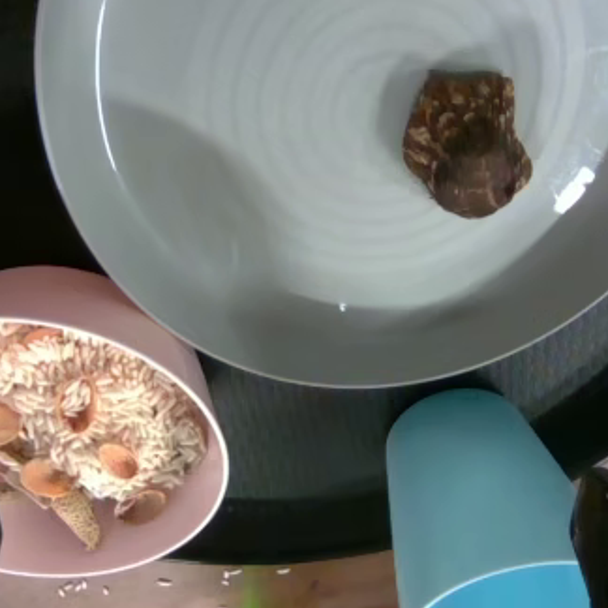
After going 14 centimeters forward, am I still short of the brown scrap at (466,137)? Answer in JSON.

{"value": false}

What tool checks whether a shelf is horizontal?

A spirit level

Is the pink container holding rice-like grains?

Yes, it holds many pale, rice-like grains.

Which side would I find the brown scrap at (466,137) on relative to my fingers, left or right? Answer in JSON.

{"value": "right"}

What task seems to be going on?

Possibly sorting or moving small items between containers

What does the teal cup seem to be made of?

Probably plastic

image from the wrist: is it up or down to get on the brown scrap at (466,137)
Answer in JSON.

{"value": "up"}

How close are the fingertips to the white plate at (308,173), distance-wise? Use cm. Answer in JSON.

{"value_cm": 11.4}

